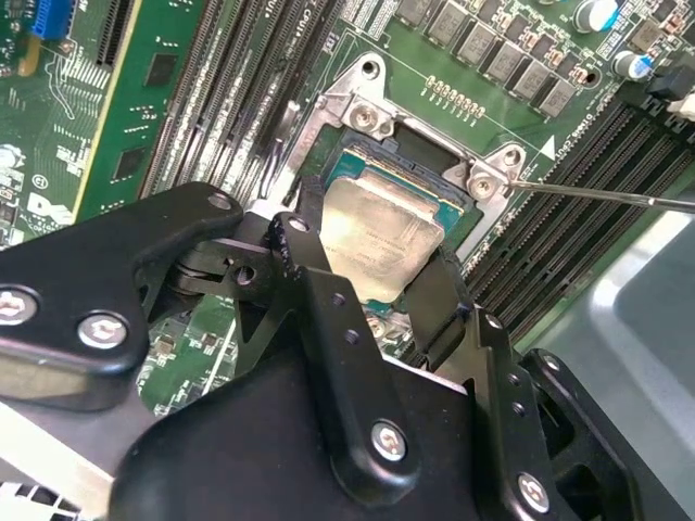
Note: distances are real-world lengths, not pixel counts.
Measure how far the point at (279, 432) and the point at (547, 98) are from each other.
It comes to 12.3cm.
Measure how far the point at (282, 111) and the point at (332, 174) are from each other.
It comes to 2.5cm.
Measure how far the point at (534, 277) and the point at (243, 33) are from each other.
It comes to 13.4cm.
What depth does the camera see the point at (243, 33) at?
The depth is 12.5cm.
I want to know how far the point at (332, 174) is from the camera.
Maybe 13.9cm.
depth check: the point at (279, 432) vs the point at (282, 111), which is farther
The point at (282, 111) is further.
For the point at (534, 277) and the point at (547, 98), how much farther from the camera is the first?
The point at (534, 277) sits 3.7cm further back.
